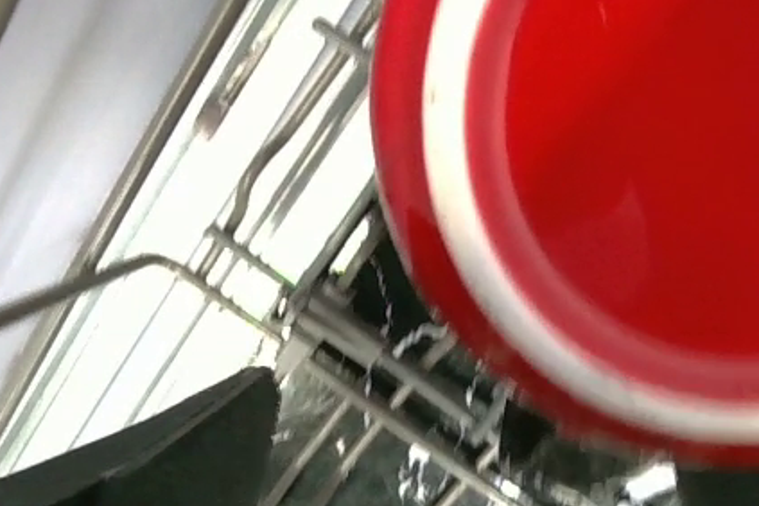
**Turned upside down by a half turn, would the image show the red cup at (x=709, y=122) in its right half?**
no

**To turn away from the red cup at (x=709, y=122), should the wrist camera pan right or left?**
left

